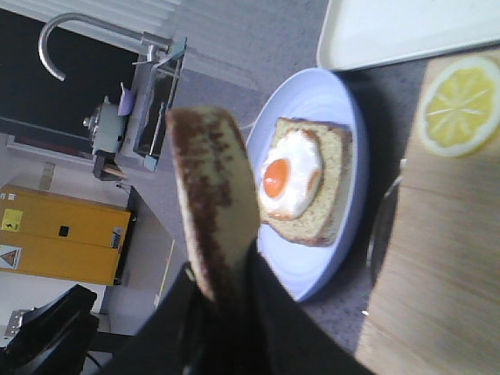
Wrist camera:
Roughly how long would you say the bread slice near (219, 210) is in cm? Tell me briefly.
Roughly 5.4cm.
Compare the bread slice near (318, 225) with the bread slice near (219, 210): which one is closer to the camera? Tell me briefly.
It's the bread slice near (219, 210).
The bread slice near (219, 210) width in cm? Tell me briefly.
2.0cm or so.
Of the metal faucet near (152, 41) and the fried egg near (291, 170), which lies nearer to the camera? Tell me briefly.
the fried egg
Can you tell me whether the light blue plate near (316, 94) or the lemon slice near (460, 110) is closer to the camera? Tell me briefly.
Should be the lemon slice.
